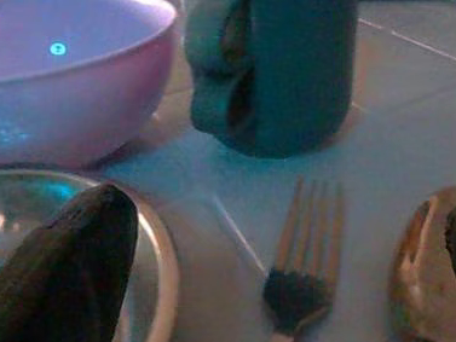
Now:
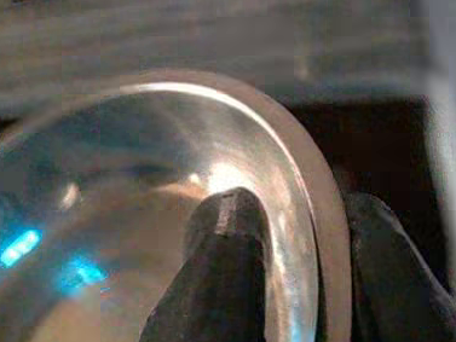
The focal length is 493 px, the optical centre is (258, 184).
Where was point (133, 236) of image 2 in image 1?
out of view
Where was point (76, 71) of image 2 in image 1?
out of view
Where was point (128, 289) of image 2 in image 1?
out of view
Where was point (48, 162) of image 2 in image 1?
out of view
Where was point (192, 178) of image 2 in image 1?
out of view
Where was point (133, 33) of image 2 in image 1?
out of view
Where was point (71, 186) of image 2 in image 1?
out of view
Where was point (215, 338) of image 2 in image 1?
on the gripper
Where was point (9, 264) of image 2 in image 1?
out of view
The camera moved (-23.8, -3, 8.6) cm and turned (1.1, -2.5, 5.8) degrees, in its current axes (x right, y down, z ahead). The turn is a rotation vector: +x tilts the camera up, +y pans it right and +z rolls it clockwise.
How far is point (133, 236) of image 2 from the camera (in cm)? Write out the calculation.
In image 1: out of view, so can't triangulate
Depth by eye ≈ 16.0 cm
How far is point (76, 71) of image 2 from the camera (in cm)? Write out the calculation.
In image 1: out of view, so can't triangulate
Depth by eye ≈ 48.1 cm
